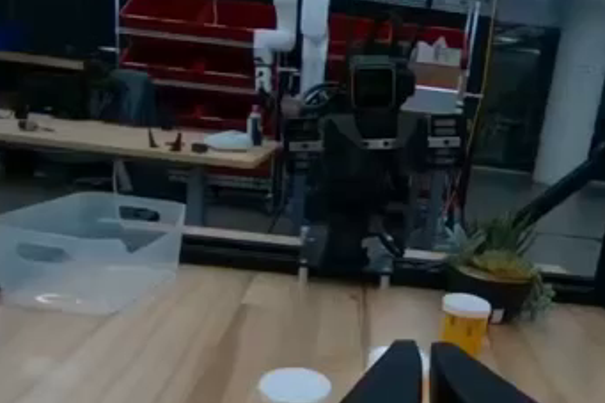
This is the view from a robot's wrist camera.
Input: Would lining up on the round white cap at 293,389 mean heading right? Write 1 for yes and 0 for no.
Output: 0
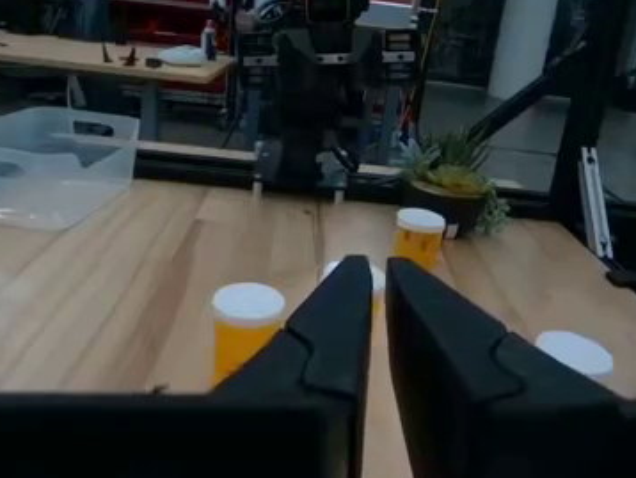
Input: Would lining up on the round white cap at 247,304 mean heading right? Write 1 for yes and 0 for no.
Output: 0
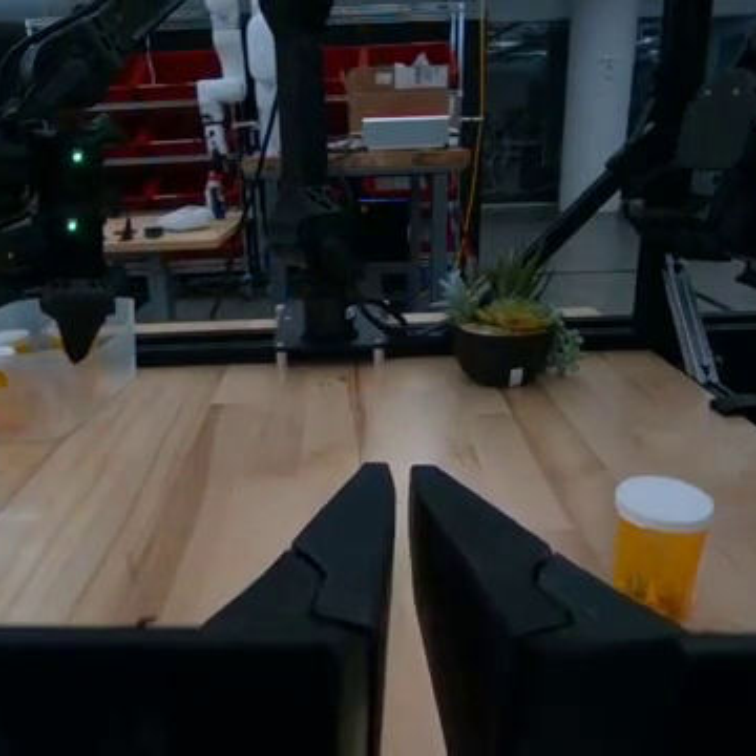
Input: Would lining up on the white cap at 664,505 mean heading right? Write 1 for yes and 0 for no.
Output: 1
